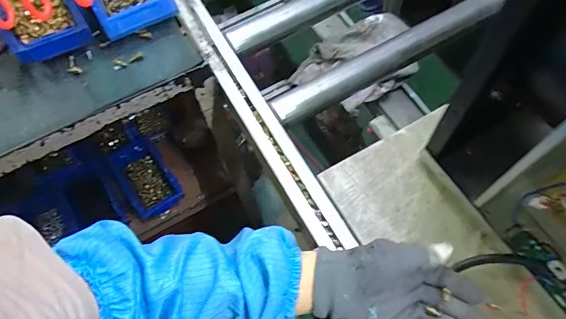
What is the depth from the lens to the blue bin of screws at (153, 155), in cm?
90.5
